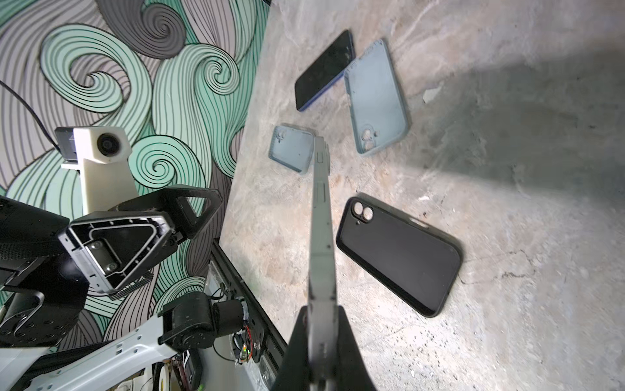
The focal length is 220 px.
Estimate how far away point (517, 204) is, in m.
0.18
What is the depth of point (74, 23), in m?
0.46
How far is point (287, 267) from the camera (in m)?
0.41
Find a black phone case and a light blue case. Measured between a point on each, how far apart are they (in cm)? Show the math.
Black phone case: at (413, 261), depth ≈ 24.0 cm
Light blue case: at (381, 126), depth ≈ 29.8 cm
Offset in the image plane ≈ 15.4 cm
Depth offset = 29.8 - 24.0 = 5.8 cm
Straight-line distance = √(offset in the image plane² + depth offset²) = √(15.4² + 5.8²) = 16.5 cm
